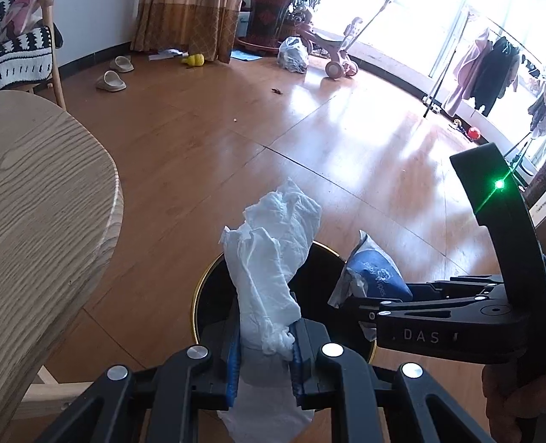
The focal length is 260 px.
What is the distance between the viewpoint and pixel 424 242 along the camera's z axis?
2.854 ft

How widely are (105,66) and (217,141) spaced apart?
135.8 cm

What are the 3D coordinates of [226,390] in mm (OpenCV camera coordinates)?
(-12, 46, 60)

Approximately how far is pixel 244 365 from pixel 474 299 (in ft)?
0.406

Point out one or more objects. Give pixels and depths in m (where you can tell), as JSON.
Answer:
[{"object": "crumpled white tissue", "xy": [273, 255], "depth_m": 0.108}, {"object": "pack", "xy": [371, 272], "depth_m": 0.199}, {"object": "light wooden table", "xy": [5, 217]}, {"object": "plastic bag", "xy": [293, 54], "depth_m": 1.704}, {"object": "pink ride-on toy", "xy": [339, 54], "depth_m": 1.835}, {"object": "clothes rack", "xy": [490, 68]}]

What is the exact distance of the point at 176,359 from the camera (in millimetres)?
67

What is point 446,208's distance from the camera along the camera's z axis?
1.090 metres

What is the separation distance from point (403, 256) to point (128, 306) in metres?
0.817

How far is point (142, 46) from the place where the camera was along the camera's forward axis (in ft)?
4.927

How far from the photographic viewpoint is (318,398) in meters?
0.061

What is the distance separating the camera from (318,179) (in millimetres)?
924

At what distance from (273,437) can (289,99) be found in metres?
1.490

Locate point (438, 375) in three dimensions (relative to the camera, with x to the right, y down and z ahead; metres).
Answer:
(0.482, 0.428, 0.539)

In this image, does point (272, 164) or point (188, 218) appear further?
point (272, 164)

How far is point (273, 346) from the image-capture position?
8.4 cm

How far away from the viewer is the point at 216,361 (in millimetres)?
71

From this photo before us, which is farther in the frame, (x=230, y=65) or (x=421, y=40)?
(x=421, y=40)
